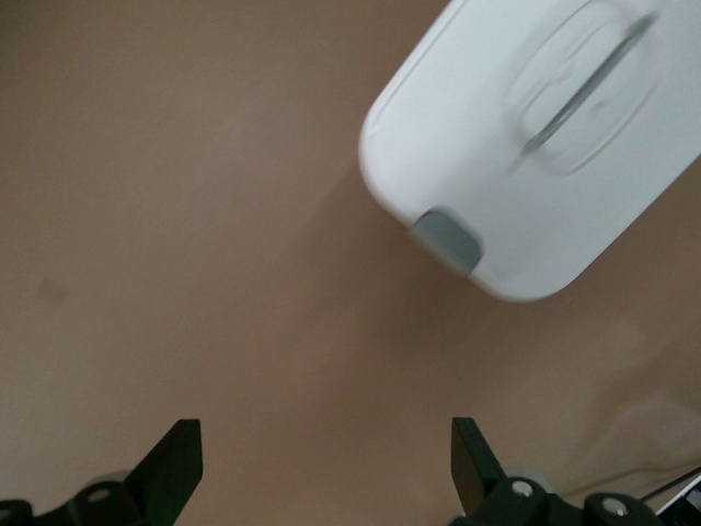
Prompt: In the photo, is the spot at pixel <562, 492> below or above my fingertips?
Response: below

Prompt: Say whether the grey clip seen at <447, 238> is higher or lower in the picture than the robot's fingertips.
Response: higher

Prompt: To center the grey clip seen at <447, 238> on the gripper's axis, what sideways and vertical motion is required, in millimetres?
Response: right 87 mm, up 70 mm

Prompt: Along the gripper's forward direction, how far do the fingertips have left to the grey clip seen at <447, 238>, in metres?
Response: approx. 0.194 m

